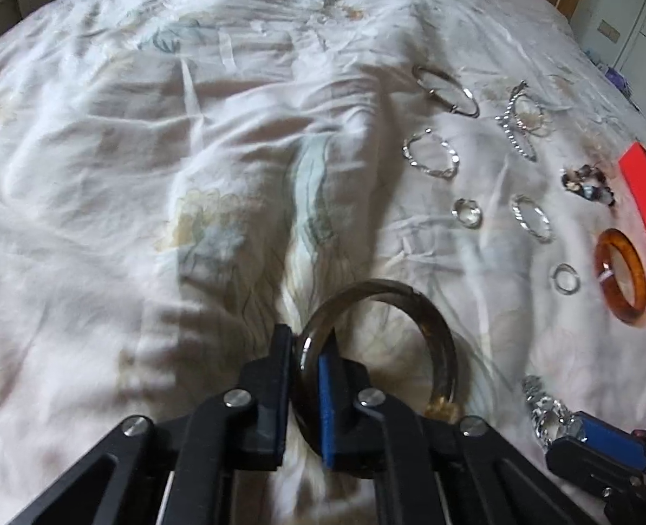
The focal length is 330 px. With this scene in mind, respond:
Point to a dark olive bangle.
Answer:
(417, 310)

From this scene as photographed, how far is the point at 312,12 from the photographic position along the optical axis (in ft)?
1.04

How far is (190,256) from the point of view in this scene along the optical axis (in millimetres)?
117

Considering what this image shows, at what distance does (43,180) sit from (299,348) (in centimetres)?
16.2

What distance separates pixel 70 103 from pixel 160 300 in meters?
0.17

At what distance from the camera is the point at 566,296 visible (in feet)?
0.56

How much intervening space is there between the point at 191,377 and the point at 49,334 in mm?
64

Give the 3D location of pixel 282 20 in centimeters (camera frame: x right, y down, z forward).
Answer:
(-3.9, -25.1, 27.9)

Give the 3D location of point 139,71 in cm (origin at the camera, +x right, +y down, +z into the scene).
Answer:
(-12.7, -13.4, 17.9)

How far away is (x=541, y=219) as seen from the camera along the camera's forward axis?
20.0 centimetres

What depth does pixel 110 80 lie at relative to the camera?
0.552 ft

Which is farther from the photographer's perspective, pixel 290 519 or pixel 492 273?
pixel 492 273

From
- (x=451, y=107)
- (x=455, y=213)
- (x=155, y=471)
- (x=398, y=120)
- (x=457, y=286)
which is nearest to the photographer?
(x=155, y=471)

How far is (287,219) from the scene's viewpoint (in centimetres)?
14.9

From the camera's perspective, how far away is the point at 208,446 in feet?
0.20

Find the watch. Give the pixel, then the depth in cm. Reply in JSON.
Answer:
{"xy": [545, 409], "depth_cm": 13.3}

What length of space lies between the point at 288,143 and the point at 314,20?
0.25 m

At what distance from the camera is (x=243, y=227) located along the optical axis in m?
0.13

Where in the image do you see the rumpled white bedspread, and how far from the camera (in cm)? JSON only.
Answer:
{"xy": [93, 207], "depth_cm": 13.2}

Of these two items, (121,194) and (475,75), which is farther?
(475,75)
